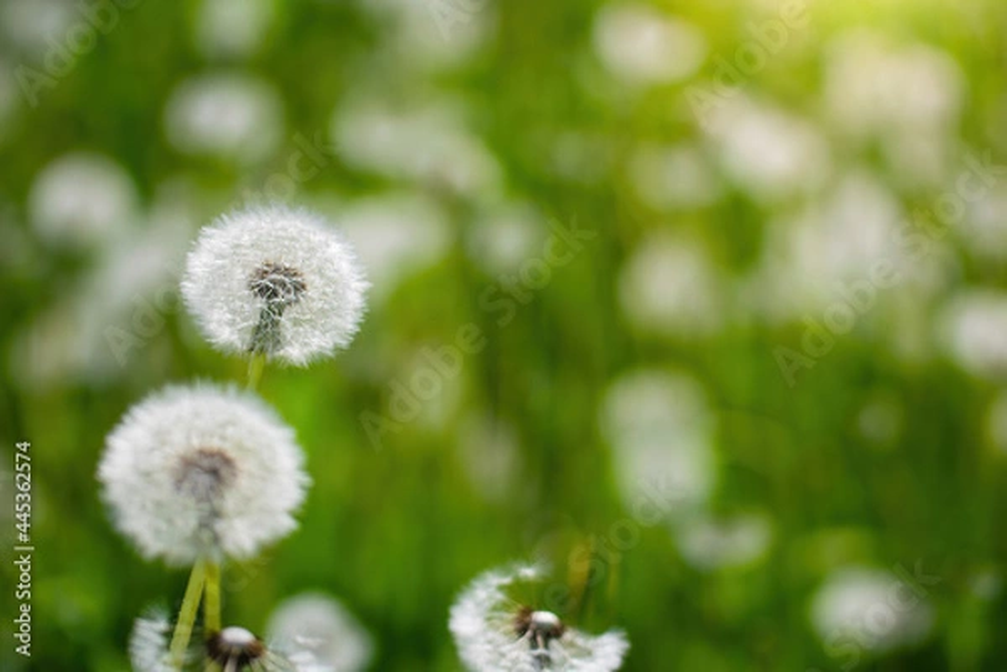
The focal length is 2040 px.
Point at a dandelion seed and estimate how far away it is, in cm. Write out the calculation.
Location: (202, 474)
Edge pixels: (99, 471), (306, 477)
Apparent span = √((306 − 99)² + (477 − 471)²) = 207 px
True span ≈ 4.5 cm
Depth = focal length × true span ÷ apparent span = 2040 × 4.5 ÷ 207 = 44.3 cm
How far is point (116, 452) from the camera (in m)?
0.443
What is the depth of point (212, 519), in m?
0.436
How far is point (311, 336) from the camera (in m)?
0.478
